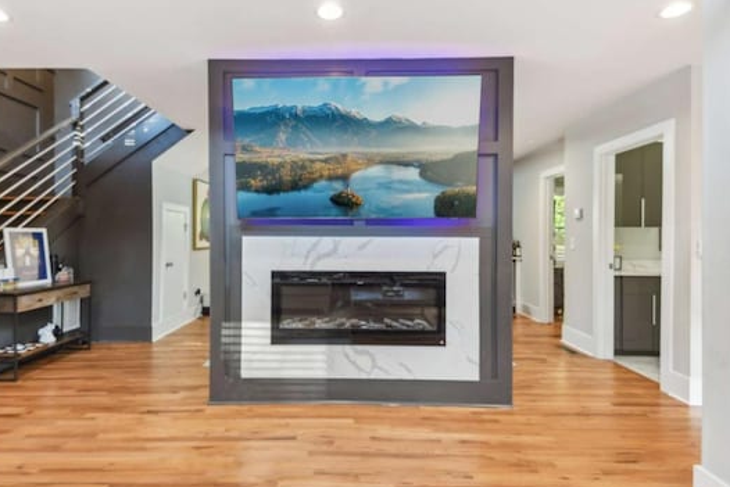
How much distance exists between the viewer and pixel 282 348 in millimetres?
3208

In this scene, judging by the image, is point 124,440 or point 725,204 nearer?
point 725,204

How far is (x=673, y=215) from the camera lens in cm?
348

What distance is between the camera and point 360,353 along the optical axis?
10.5ft

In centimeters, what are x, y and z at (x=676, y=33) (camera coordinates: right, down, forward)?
(195, -131, 278)

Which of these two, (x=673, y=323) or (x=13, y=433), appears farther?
(x=673, y=323)

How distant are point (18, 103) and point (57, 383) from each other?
3.85 meters

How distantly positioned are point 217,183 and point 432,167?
156 cm

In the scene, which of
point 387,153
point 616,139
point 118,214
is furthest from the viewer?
point 118,214

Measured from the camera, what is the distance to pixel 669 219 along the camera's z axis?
352cm

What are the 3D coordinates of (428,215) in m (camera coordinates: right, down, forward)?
(0.45, -0.20, 3.17)

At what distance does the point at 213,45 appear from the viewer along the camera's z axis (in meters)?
2.92

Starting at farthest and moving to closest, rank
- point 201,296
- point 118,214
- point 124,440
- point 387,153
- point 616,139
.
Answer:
point 201,296 → point 118,214 → point 616,139 → point 387,153 → point 124,440

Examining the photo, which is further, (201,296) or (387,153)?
(201,296)

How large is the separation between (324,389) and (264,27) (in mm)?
2465

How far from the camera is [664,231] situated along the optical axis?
3.59m

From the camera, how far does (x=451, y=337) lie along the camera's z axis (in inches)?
125

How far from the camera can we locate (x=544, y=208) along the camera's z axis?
20.6 feet

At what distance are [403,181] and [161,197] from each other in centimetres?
351

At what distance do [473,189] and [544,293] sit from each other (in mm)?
3780

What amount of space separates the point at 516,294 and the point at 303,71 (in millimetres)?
5426

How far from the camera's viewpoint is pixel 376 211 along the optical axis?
3166mm

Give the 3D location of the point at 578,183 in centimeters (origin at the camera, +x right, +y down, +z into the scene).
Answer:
(235, -66, 489)
